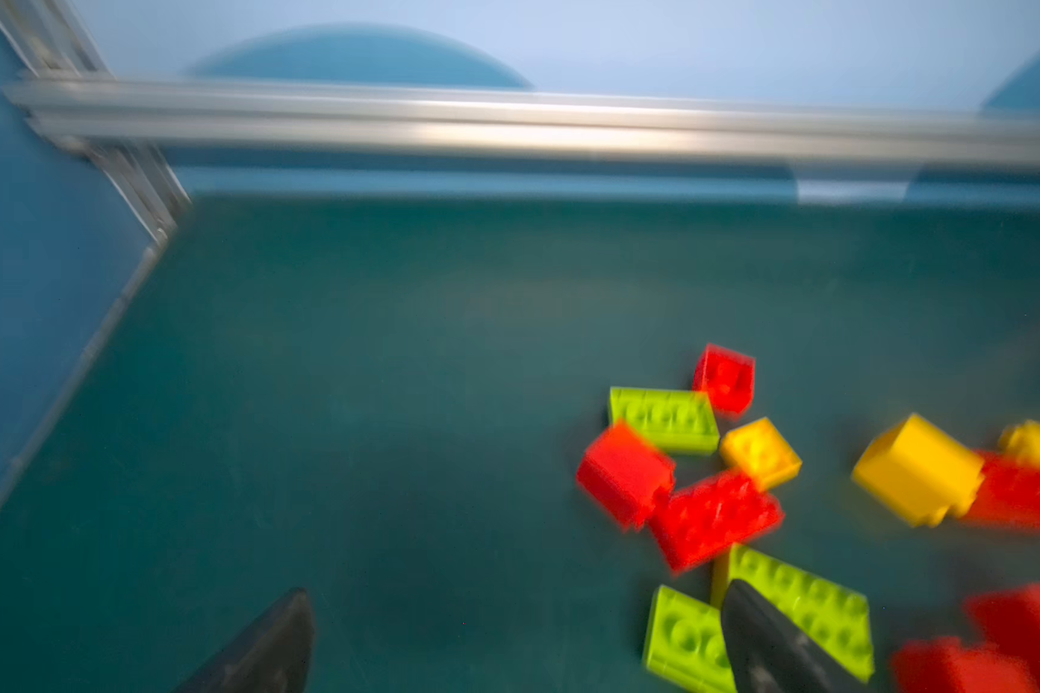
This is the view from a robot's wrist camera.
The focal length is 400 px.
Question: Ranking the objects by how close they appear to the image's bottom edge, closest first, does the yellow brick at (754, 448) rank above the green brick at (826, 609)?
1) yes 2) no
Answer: 2)

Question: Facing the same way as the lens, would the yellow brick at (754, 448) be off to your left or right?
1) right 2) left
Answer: 1)

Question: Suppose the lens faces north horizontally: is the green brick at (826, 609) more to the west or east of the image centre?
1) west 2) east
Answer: 2)

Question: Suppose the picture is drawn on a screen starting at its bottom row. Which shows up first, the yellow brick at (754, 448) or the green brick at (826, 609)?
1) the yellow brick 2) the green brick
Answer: 2)

